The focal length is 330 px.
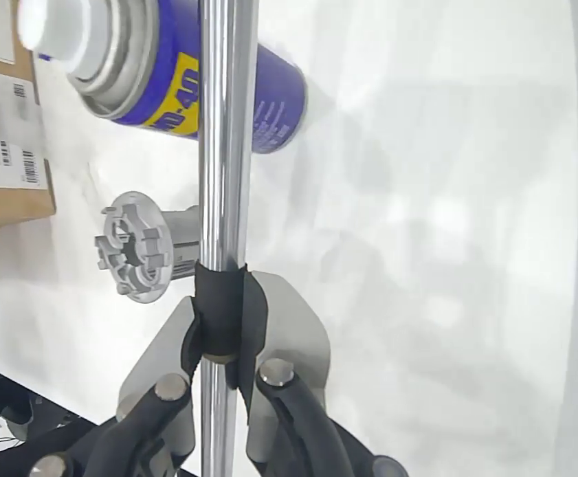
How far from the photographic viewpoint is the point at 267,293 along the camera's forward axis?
4.17 inches

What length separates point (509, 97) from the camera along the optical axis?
13.5 centimetres

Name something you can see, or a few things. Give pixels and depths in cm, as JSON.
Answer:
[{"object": "chrome rod", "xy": [222, 125], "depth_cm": 9.2}, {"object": "small grey metal hub", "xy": [135, 252], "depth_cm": 16.3}, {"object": "blue spray can", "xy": [146, 56], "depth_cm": 9.2}]

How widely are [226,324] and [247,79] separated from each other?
0.076 metres

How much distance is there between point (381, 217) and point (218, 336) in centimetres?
9.2

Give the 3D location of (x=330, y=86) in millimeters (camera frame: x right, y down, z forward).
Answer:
(18, -68, 165)

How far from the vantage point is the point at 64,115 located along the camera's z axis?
28.0cm

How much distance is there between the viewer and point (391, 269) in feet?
0.522

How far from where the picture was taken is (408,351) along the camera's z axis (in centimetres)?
15.7

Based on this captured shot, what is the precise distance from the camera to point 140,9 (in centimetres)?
9.1

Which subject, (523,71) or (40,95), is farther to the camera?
(40,95)

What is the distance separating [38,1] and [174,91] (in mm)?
40

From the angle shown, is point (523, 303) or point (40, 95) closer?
point (523, 303)

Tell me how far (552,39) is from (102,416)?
1.452 feet

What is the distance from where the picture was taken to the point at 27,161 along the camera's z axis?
28.7cm

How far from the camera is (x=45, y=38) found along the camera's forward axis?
0.266 feet

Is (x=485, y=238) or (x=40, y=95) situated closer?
(x=485, y=238)

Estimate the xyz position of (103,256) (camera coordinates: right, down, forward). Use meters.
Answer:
(-0.102, 0.011, 0.170)
